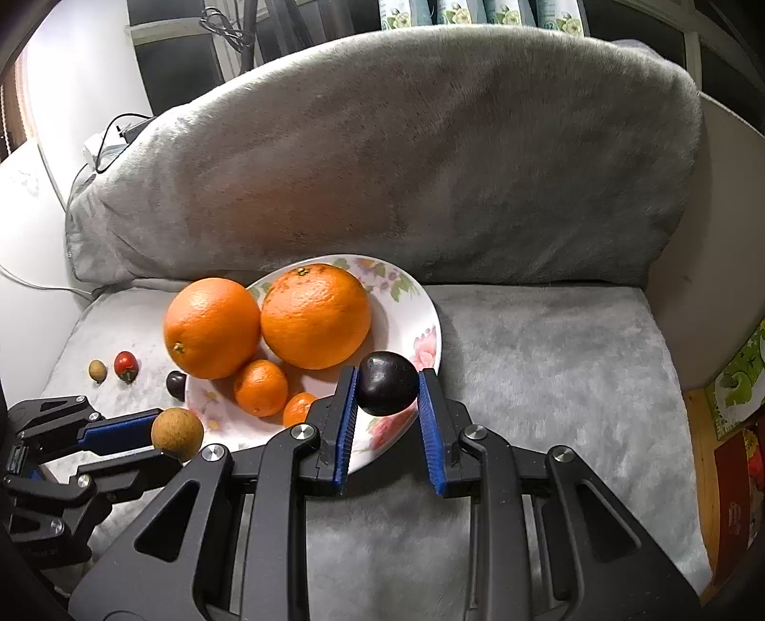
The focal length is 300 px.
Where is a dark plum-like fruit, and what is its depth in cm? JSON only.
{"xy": [386, 390], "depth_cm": 11.1}
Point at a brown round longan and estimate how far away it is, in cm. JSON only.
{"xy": [177, 433], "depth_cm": 9.4}
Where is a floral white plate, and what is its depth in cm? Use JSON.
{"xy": [411, 306], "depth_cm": 19.1}
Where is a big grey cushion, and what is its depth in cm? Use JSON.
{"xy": [407, 158], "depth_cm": 17.0}
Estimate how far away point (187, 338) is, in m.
0.14
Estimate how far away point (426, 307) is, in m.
0.18
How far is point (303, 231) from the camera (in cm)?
22.4
